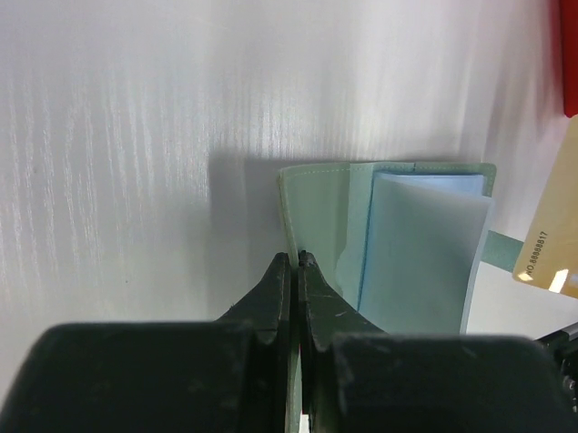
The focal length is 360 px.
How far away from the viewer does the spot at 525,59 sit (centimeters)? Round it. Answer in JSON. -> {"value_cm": 21}
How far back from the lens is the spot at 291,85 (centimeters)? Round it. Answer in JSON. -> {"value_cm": 15}
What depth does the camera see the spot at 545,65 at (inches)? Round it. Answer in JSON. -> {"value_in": 9}
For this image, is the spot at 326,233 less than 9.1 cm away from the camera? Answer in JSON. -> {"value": false}
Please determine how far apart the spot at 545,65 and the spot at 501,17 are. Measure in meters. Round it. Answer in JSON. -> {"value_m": 0.06}
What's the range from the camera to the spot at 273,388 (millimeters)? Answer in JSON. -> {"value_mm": 56}
